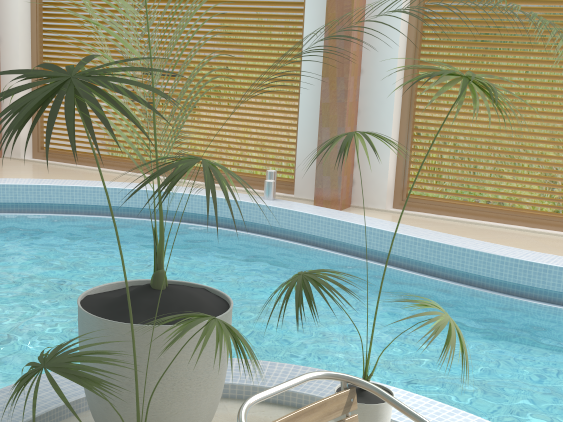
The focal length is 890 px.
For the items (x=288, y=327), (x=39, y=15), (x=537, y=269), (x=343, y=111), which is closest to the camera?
(x=288, y=327)

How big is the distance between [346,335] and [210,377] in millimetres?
2680

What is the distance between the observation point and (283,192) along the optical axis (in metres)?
10.1

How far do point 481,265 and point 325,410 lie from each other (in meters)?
4.94

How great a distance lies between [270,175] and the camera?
9500 millimetres

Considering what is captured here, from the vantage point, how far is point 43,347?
5.59 meters

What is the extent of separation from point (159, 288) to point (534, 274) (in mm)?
4318

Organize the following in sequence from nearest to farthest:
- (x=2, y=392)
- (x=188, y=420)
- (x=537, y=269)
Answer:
(x=188, y=420), (x=2, y=392), (x=537, y=269)

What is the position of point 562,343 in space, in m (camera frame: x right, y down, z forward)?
(1.95, 0.93, 6.28)

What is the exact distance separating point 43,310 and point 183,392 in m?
3.09

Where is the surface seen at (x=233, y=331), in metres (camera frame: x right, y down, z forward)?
(-0.16, 0.41, 2.97)

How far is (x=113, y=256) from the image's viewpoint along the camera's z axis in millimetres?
7924

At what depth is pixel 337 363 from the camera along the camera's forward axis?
564 cm

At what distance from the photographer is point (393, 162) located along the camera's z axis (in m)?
9.31

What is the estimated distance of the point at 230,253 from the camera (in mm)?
8266

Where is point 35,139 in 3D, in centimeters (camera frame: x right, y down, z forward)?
(-326, -95, 1160)

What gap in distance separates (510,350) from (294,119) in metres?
4.73

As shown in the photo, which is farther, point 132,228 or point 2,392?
point 132,228

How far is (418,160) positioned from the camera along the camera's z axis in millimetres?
16582

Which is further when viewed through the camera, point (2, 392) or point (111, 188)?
point (111, 188)

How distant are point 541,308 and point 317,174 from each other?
2.96m

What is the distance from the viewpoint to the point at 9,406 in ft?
12.9
